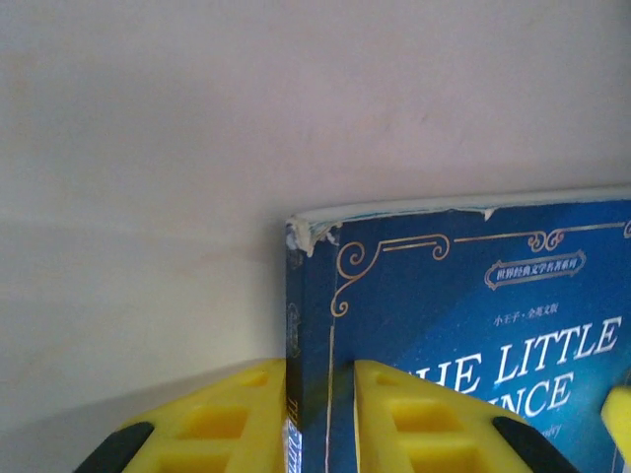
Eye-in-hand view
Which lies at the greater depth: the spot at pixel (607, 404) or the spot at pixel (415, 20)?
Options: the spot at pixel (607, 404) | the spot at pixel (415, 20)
the spot at pixel (607, 404)
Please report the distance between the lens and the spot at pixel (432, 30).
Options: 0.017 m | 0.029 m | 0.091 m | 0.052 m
0.091 m
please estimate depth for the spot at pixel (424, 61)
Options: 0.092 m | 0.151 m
0.092 m
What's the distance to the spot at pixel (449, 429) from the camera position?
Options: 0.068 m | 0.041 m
0.068 m
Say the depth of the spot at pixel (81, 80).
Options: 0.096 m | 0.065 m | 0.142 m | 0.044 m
0.065 m
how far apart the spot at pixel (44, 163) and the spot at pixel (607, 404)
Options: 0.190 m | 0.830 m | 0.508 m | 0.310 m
0.190 m
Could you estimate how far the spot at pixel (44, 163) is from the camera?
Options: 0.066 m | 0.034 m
0.066 m
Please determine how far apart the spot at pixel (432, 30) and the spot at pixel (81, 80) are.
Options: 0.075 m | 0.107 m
0.075 m
